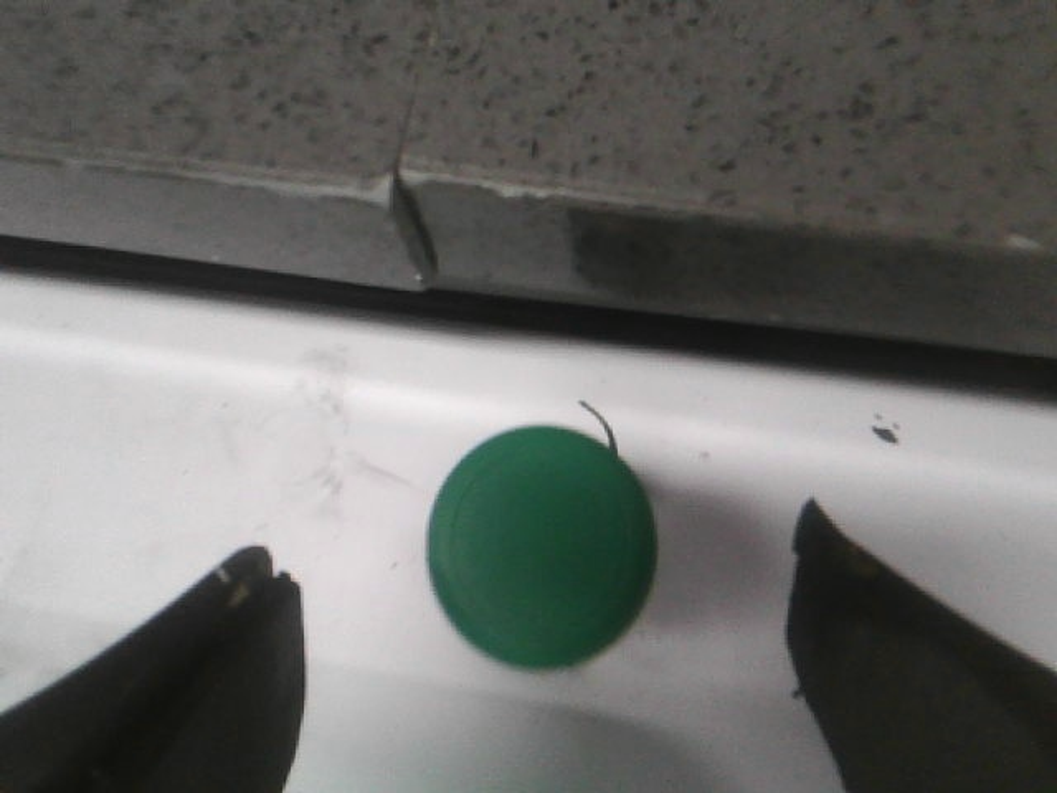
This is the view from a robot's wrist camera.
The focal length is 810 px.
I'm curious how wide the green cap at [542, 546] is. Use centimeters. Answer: Somewhere near 3.8 centimeters.
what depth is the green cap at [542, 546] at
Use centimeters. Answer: Estimated at 13.4 centimeters.
